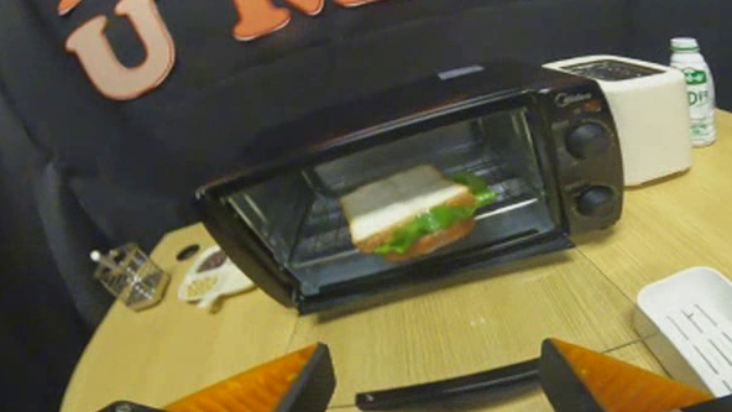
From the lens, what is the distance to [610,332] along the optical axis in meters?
0.247

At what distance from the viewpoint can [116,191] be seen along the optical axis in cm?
94.6

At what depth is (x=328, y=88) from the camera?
0.770 metres

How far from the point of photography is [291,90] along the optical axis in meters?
0.779

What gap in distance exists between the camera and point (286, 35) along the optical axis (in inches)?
28.23

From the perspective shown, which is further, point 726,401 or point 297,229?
point 297,229

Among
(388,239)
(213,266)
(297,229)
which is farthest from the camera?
(213,266)

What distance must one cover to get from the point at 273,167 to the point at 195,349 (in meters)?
0.310

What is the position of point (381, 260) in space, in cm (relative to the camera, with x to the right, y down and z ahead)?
(1.5, 6.4, 41.0)

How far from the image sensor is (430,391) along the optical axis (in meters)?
0.239

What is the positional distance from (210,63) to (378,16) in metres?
0.360

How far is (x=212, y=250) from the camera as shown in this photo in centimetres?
71.6

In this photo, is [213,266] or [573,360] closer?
[573,360]

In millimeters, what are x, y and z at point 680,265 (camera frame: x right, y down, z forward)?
(264, 58, 264)

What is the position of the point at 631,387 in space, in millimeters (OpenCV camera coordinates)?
(73, 61, 86)

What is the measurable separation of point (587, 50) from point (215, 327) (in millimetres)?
852

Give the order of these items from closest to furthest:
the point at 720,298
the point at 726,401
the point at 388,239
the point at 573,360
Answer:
the point at 726,401 → the point at 573,360 → the point at 720,298 → the point at 388,239

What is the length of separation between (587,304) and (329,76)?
0.660 metres

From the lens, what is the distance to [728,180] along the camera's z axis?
31.9 cm

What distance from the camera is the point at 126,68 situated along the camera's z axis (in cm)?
76.3

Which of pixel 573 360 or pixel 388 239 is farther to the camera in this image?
pixel 388 239

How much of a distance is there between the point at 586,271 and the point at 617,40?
0.645 meters

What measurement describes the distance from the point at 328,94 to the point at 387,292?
53.8 cm
